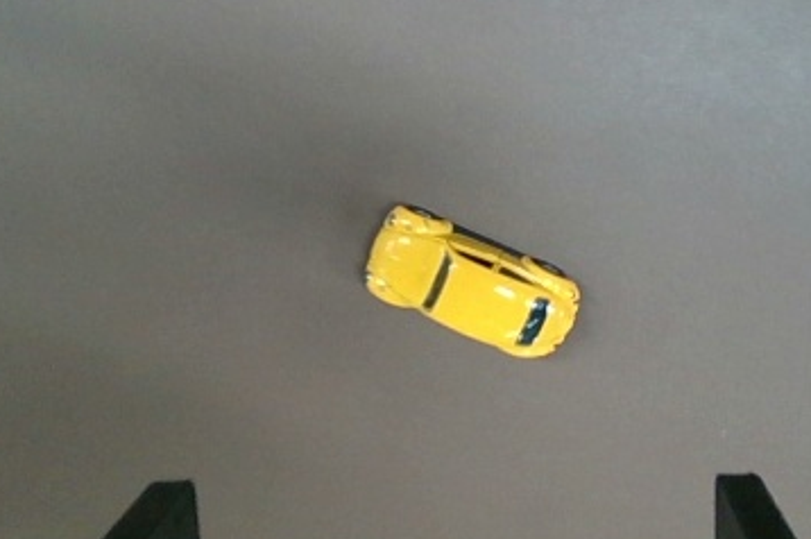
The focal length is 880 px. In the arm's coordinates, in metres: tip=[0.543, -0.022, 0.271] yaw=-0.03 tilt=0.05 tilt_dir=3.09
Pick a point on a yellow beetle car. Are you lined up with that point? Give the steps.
Yellow beetle car: at (499, 295)
Where the gripper would land: (516, 223)
Offset right in the image ≈ -0.006 m
Offset up in the image ≈ -0.026 m
Image right, in the arm's axes = (cos(yaw), sin(yaw)) = (cos(-0.03), sin(-0.03)) = (1.000, -0.030)
Image up, in the arm's axes = (-sin(yaw), cos(yaw)) = (0.030, 1.000)
Move = offset right · image right + offset up · image up = -0.006 · (1.000, -0.030) + (-0.026) · (0.030, 1.000) = (-0.007, -0.026) m
Goal = tip + move = (0.543, -0.022) + (-0.007, -0.026) = (0.536, -0.048) m
Length of the move = √((-0.007)² + (-0.026)²) = 0.027 m
Lined up (within 0.02 m)? 0.027 ≥ 0.02, so no
